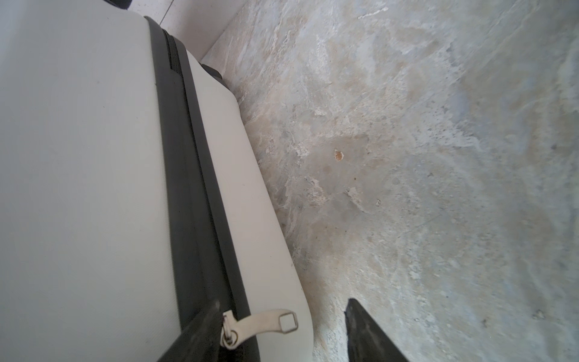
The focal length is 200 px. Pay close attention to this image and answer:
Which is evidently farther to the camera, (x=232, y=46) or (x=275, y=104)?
(x=232, y=46)

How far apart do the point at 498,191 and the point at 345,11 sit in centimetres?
20.5

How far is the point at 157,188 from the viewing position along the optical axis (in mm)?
106

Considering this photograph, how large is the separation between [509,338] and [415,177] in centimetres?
9.7

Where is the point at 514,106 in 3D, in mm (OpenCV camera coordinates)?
(143, -50, 123)

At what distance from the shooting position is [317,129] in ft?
0.689

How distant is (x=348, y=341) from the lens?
88mm

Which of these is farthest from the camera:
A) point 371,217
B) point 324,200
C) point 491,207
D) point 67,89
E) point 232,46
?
point 232,46

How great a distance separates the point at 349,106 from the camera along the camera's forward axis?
191 mm

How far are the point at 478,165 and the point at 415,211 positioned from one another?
0.044 metres

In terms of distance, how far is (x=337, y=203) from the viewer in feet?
0.607

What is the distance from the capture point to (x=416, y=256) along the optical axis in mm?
143

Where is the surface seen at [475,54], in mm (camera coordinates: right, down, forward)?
(134, -90, 139)

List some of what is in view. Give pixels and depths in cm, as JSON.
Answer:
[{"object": "smooth floor", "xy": [407, 157], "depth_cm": 15.5}]

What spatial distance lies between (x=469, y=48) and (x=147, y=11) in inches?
18.66

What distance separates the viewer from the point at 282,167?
0.232 metres

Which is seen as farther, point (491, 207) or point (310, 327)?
point (310, 327)

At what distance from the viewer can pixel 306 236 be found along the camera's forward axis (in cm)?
20.0
